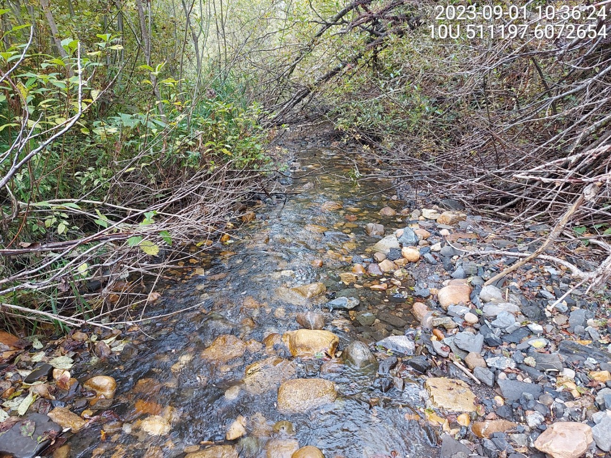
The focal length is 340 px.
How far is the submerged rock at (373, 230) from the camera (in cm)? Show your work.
Edges: (364, 229), (384, 229)
Real size ≈ 21.6 cm
Size in the image = 384 - 364 = 20 px
Distance = focal length · real size / size in the image = 340 · 21.6 / 20 = 367.2 cm
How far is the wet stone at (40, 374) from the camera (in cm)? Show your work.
Edges: (24, 382), (51, 365)
Real size ≈ 18.4 cm
Size in the image = √((51 - 24)² + (382 - 365)²) = 32 px
Distance = focal length · real size / size in the image = 340 · 18.4 / 32 = 195.5 cm
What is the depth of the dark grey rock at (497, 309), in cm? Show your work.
Edges: (482, 310), (520, 310)
Real size ≈ 24.9 cm
Size in the image = 520 - 482 = 38 px
Distance = focal length · real size / size in the image = 340 · 24.9 / 38 = 222.8 cm
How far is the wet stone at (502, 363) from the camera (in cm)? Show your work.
Edges: (486, 362), (515, 362)
Real size ≈ 16.3 cm
Size in the image = 515 - 486 = 29 px
Distance = focal length · real size / size in the image = 340 · 16.3 / 29 = 191.1 cm
